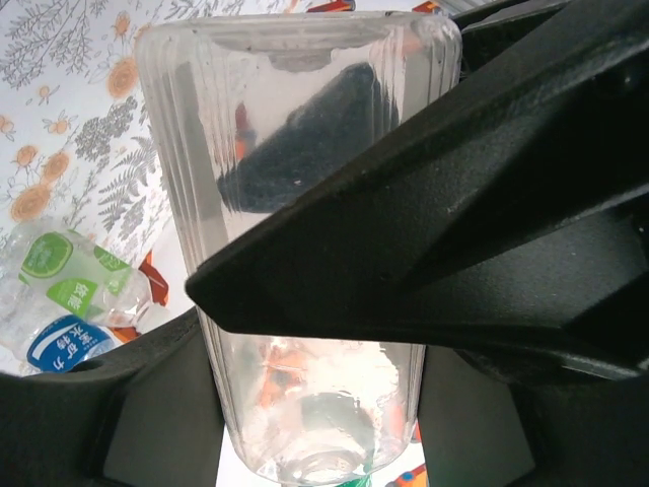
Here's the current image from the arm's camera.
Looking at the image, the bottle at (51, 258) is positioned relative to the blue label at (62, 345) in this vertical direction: up.
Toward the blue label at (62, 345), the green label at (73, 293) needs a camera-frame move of 0.6 inches to the left, 2.0 inches down and 0.3 inches forward.
